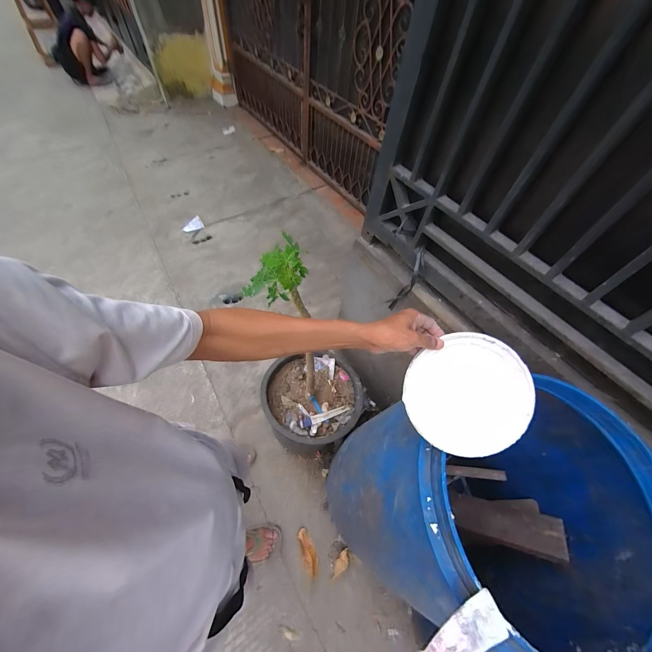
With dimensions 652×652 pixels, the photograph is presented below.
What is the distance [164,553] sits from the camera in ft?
0.86

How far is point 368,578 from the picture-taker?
105.5 centimetres

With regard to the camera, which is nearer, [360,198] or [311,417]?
[311,417]

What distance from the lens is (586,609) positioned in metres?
0.53

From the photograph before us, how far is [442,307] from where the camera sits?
844 mm

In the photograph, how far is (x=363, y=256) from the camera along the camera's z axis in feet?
3.25

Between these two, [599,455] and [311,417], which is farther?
[311,417]

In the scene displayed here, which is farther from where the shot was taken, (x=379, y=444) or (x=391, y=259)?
(x=391, y=259)

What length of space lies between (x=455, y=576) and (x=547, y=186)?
2.309ft

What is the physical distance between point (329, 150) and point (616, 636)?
2.82m

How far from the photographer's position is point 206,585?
0.30 metres

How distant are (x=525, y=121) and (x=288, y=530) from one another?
57.40 inches

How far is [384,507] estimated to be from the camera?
53.0 cm

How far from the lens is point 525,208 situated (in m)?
0.61

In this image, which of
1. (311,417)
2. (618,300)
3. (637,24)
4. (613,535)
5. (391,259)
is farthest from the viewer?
(311,417)

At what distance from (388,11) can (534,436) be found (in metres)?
2.12

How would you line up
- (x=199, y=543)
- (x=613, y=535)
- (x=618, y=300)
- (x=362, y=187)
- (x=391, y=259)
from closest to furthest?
(x=199, y=543) < (x=618, y=300) < (x=613, y=535) < (x=391, y=259) < (x=362, y=187)

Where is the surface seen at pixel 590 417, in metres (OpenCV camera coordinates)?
(0.502, 0.174, 0.537)

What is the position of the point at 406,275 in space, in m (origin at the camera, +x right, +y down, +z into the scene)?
(0.249, -0.158, 0.880)

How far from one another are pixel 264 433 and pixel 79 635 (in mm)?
1199

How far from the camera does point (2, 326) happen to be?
0.575 ft

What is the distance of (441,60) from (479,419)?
2.285ft

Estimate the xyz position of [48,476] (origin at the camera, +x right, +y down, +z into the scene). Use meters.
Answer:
(-0.184, 0.100, 0.188)
